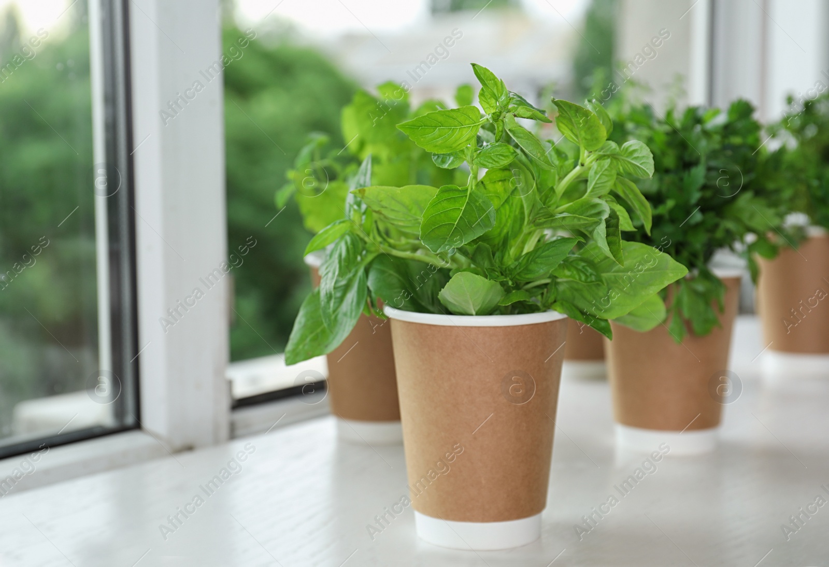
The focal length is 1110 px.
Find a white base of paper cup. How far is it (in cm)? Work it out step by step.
Location: (477, 533)
Edges: (418, 532), (541, 533)
Apparent size = √((541 − 418)² + (533 − 532)²) = 123 px
Real size ≈ 6.0 cm
Distance from the camera = focal length × real size ÷ apparent size = 1110 × 6.0 ÷ 123 = 54.1 cm
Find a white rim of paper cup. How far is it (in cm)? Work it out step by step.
Location: (472, 318)
Edges: (386, 315), (563, 318)
Apparent size = √((563 − 386)² + (318 − 315)²) = 177 px
Real size ≈ 8.2 cm
Distance from the camera = focal length × real size ÷ apparent size = 1110 × 8.2 ÷ 177 = 51.4 cm
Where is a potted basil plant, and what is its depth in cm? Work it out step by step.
Location: (485, 297)
Edges: (435, 542), (525, 101)
Apparent size = √((525 − 435)² + (542 − 101)²) = 450 px
Real size ≈ 21.2 cm
Distance from the camera = focal length × real size ÷ apparent size = 1110 × 21.2 ÷ 450 = 52.3 cm
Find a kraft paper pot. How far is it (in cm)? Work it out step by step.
Location: (479, 422)
Edges: (476, 317), (479, 548)
Apparent size = √((479 − 476)² + (548 − 317)²) = 231 px
Real size ≈ 11.0 cm
Distance from the camera = focal length × real size ÷ apparent size = 1110 × 11.0 ÷ 231 = 52.9 cm
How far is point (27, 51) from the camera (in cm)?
68.8
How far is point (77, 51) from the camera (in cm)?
70.6
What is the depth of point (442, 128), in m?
0.486
